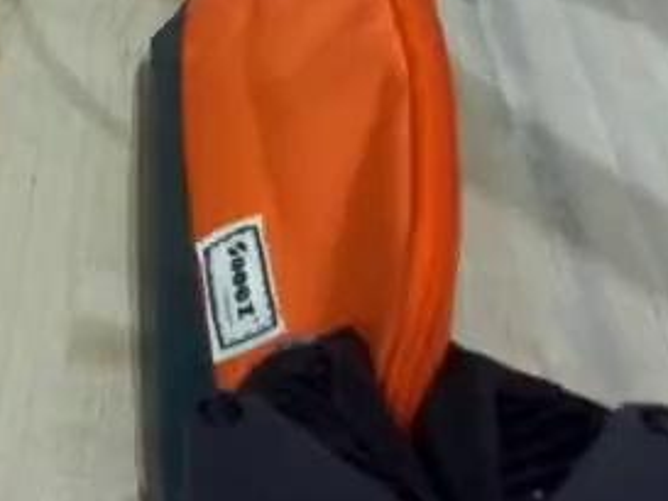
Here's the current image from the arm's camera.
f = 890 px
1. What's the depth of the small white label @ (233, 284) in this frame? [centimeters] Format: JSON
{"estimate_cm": 20.7}
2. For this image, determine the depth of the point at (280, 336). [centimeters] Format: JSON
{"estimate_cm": 20.0}
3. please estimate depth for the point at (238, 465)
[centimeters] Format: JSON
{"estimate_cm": 14.8}
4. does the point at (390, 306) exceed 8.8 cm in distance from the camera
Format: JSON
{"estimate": true}
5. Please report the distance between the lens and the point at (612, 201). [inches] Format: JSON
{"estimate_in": 16.9}
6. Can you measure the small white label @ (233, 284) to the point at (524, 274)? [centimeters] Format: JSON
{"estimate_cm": 18.5}
